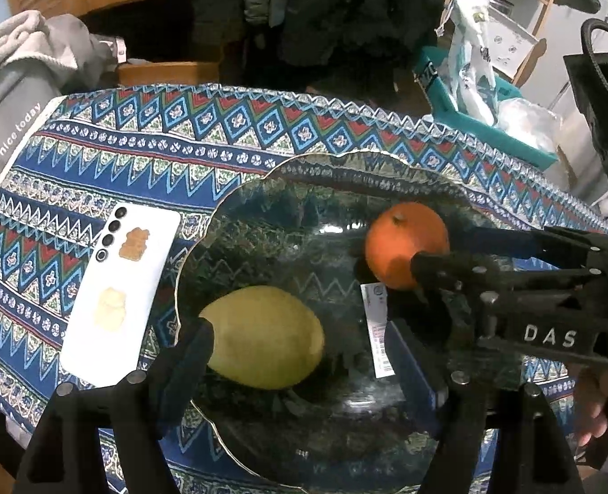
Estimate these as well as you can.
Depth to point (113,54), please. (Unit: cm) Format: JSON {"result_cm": 46.5}
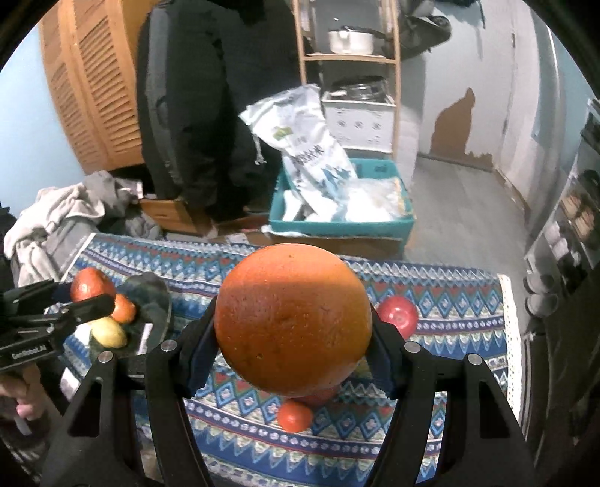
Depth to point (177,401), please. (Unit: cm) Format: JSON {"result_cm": 4.8}
